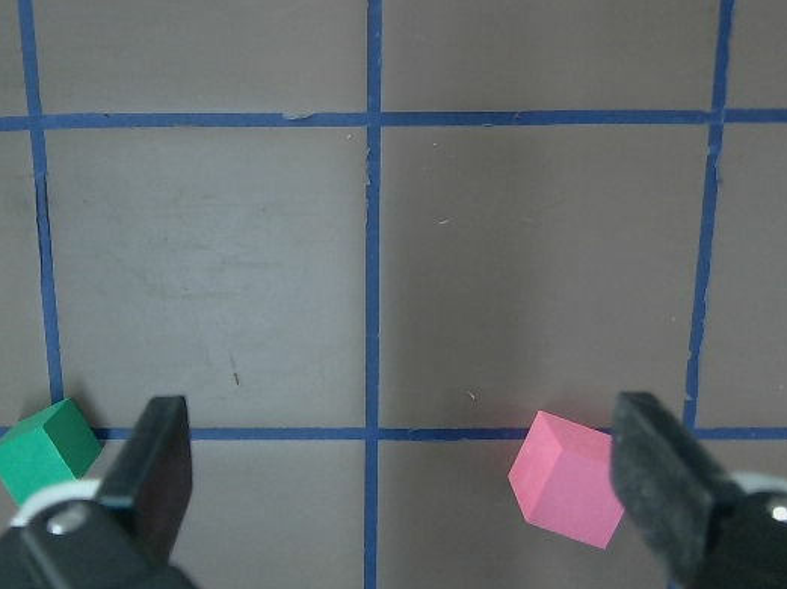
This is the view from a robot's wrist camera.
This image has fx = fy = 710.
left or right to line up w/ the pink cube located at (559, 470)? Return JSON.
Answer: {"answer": "right"}
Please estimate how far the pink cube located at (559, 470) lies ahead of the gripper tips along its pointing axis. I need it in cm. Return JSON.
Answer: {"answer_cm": 28.2}
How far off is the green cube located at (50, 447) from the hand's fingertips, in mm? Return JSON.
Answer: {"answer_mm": 402}
